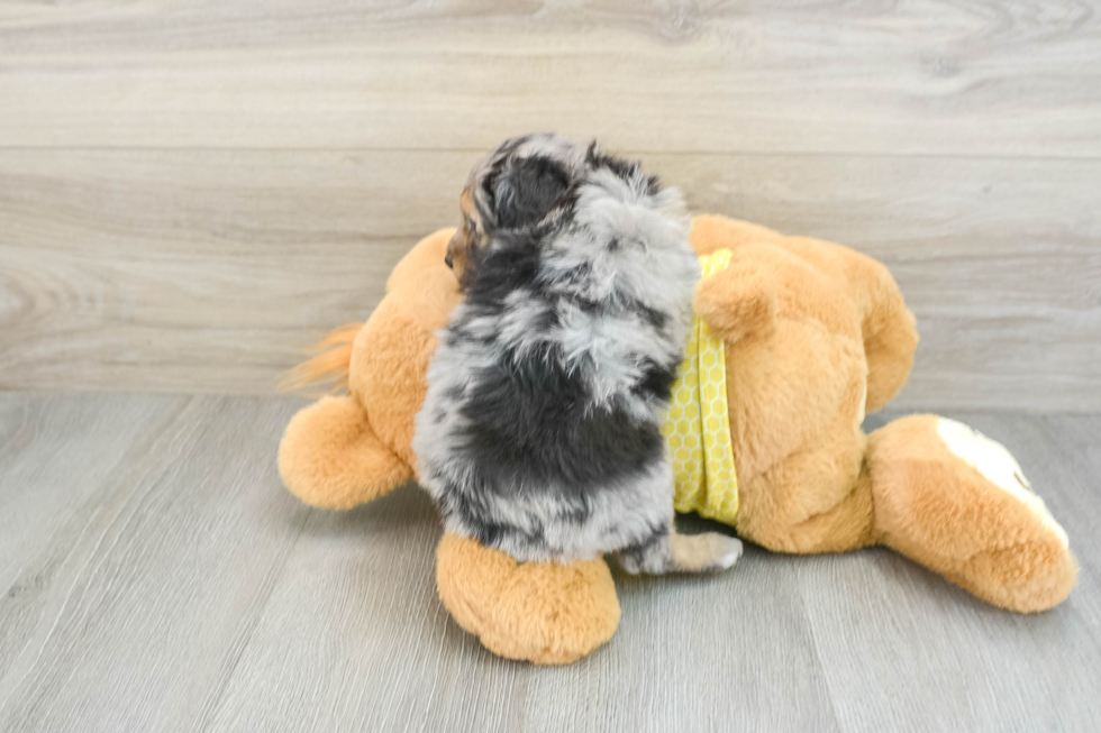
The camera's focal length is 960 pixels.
<question>Find the true width of the plush teddy bear @ <779, 440>. [centimeters]</question>
<answer>23.7 cm.</answer>
